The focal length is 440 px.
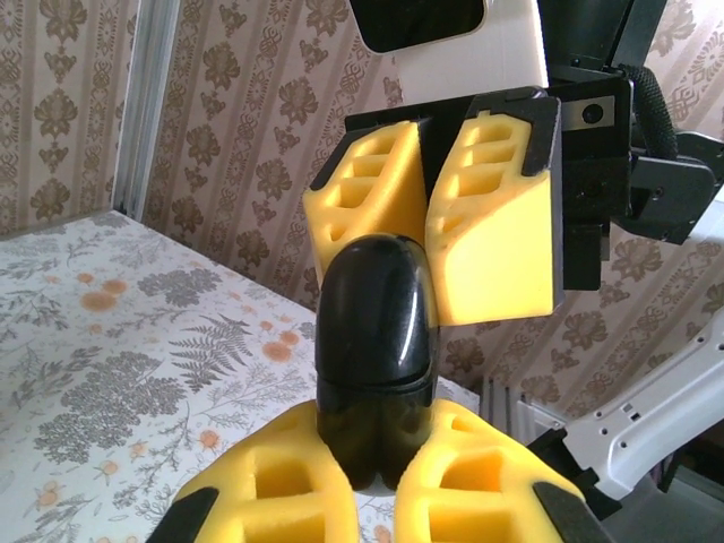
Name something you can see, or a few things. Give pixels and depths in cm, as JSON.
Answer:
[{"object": "black charging case", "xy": [375, 317], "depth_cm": 7.1}]

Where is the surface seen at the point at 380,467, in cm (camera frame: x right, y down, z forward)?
(0.2, 3.3, 7.4)

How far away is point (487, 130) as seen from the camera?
12.2 centimetres

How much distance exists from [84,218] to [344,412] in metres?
0.796

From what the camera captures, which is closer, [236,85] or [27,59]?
[27,59]

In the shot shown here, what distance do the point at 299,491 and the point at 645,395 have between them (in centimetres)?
41.6

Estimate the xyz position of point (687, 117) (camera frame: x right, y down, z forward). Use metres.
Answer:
(0.417, -0.201, 0.566)

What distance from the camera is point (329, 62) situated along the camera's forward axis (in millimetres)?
659

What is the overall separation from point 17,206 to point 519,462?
0.791 m

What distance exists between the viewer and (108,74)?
26.67 inches

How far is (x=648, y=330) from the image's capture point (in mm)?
668

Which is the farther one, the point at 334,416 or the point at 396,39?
the point at 396,39

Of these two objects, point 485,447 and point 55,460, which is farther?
point 55,460

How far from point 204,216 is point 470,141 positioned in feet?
2.513

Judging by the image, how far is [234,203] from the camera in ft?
2.570

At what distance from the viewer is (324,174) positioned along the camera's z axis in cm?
12.8

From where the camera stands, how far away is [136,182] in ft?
2.641

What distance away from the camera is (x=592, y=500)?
1.288 ft
